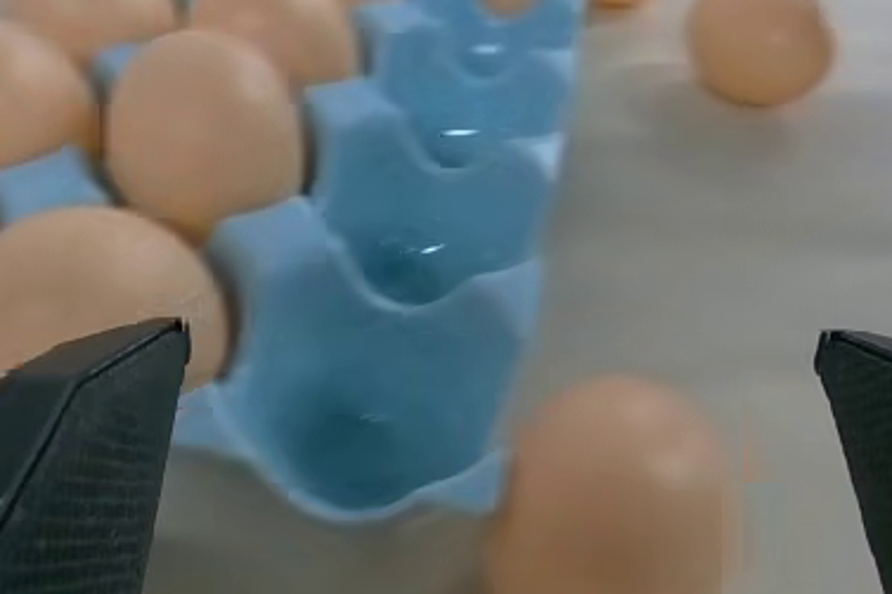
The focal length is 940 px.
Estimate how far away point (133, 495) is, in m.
0.087
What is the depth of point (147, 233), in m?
0.155
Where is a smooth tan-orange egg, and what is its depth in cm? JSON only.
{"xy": [763, 43], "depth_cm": 27.3}
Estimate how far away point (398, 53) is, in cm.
22.8
